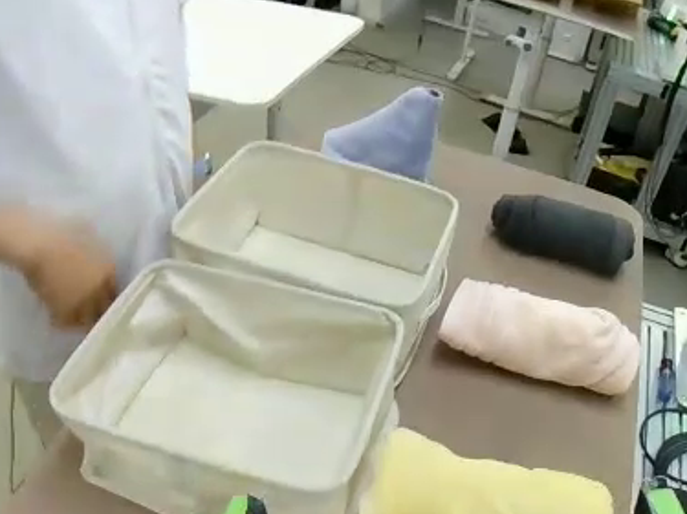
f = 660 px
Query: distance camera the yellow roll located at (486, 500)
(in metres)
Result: About 0.540 metres
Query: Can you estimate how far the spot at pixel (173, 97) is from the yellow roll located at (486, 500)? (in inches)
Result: About 21.0 inches
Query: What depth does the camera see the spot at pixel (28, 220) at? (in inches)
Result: About 23.3 inches
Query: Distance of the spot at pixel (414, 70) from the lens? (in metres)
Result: About 3.668 metres
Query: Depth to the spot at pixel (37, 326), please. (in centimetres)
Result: About 71.6 centimetres
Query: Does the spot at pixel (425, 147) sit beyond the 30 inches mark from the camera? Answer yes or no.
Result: Yes
